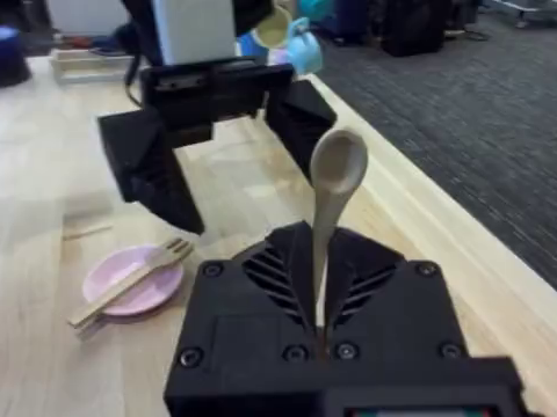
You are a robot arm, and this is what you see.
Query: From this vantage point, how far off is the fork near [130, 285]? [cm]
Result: 35.6 cm
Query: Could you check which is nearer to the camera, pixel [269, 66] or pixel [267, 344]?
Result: pixel [267, 344]
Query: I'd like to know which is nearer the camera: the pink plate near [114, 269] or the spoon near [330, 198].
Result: the spoon
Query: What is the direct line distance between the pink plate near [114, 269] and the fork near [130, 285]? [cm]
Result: 3.9 cm
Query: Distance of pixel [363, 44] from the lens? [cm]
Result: 405.0 cm
